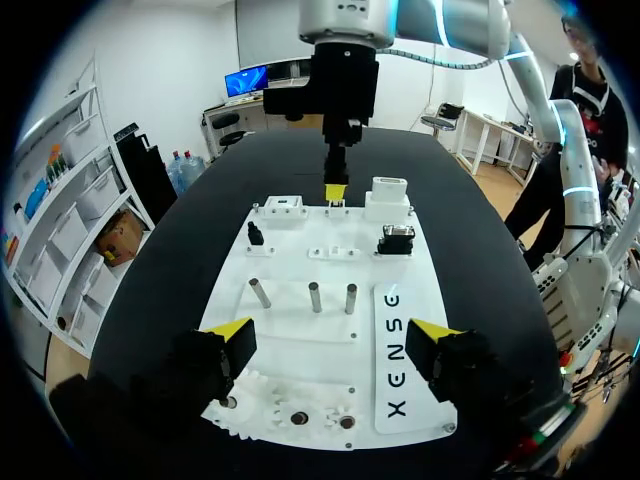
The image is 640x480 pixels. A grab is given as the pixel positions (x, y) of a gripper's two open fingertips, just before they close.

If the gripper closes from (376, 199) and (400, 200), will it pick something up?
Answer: No

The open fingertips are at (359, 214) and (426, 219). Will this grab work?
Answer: No

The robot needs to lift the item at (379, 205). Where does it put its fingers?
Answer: [[356, 194], [416, 204]]

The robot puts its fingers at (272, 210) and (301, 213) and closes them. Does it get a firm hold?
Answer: No

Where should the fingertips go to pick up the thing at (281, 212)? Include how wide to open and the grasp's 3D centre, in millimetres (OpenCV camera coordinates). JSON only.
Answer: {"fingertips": [[261, 211], [310, 211]], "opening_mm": 77, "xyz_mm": [-66, -49, 302]}

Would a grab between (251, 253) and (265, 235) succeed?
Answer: Yes

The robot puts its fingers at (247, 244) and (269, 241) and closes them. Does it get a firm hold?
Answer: Yes

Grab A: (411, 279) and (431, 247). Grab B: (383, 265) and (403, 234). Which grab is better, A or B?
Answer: B

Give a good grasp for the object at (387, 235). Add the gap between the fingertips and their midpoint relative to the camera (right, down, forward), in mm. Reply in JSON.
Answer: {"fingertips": [[358, 247], [428, 250]], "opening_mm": 84, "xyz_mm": [74, 5, 232]}

